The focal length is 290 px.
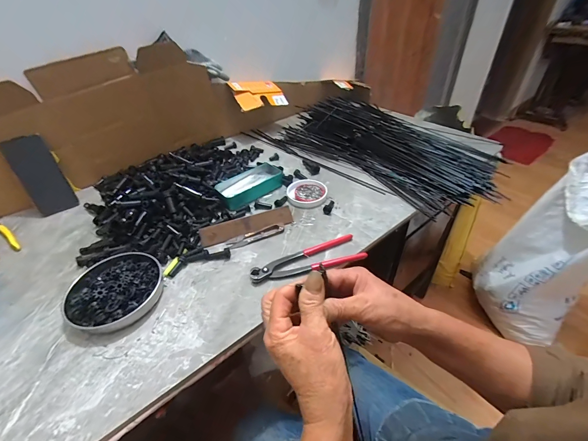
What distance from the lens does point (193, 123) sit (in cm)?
90.8

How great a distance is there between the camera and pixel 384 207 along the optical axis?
2.038 feet

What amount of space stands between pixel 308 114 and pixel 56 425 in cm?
91.4

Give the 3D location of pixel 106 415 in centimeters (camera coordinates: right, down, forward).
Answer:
(-22.2, 23.1, 33.9)

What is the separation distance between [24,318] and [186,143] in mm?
647

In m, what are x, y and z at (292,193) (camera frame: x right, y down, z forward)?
(-0.004, -0.061, 0.651)

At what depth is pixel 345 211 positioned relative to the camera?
61.4 centimetres

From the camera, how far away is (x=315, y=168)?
0.742m

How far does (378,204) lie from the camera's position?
63.0 centimetres

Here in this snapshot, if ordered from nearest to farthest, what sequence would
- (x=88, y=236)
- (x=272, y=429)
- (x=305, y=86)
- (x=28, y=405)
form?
(x=28, y=405), (x=272, y=429), (x=88, y=236), (x=305, y=86)

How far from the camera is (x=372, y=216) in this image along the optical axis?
0.600 metres

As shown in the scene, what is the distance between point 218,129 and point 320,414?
0.900 meters

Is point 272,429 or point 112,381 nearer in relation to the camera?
point 112,381

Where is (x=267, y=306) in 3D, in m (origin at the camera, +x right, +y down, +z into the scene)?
(-0.028, 0.092, 0.303)

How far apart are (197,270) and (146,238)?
0.137 m

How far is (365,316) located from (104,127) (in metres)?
0.837

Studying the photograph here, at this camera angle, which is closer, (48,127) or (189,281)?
(189,281)

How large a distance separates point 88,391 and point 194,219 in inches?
13.09

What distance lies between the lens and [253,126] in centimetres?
96.1

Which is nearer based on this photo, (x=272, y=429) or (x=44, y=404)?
(x=44, y=404)

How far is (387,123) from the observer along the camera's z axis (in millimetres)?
848

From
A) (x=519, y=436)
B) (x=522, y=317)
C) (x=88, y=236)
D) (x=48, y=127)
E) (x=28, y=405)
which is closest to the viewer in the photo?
(x=519, y=436)

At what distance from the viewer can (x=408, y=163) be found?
0.704 meters
